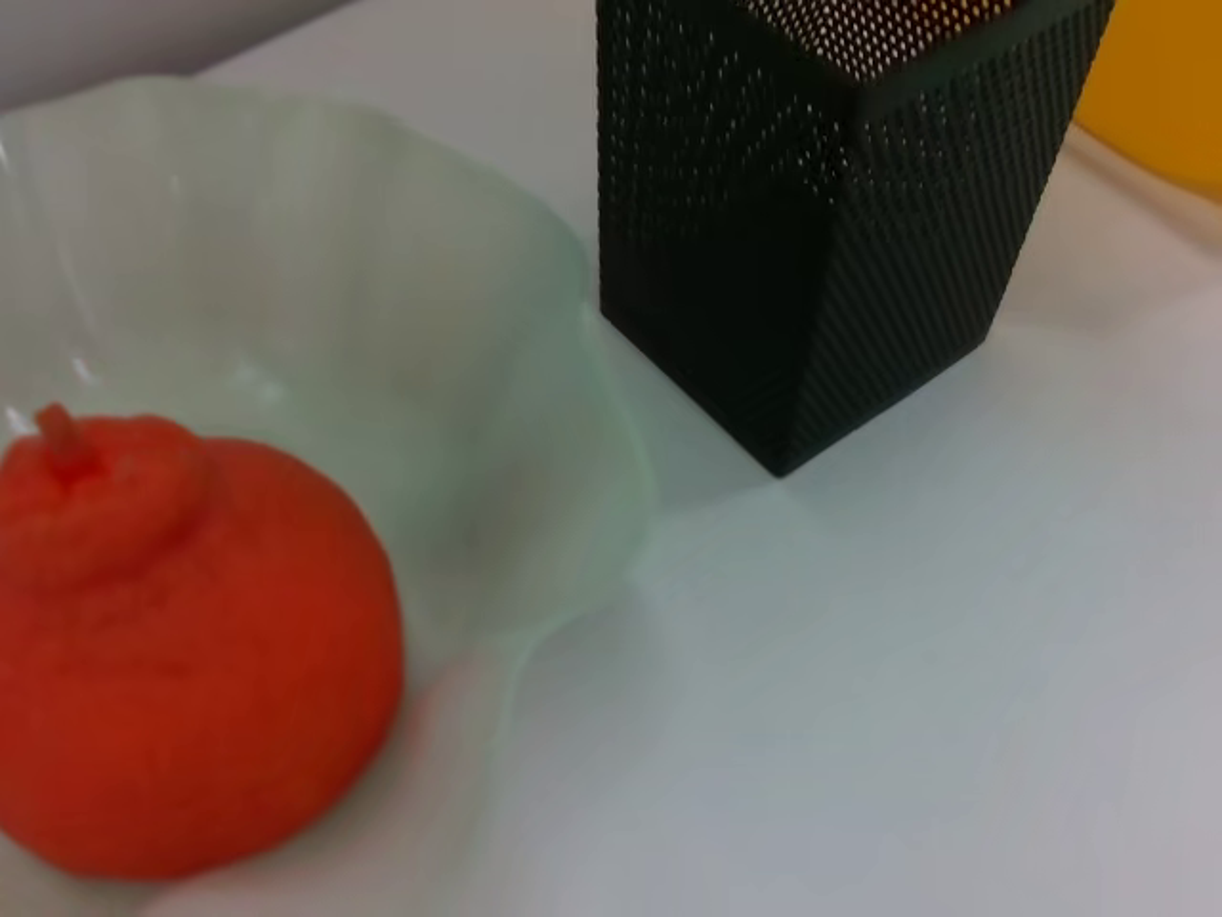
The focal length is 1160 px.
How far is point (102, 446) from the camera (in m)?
0.187
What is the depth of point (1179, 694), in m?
0.250
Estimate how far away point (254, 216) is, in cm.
28.8
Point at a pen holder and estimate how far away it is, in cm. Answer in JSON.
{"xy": [825, 170], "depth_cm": 21.0}
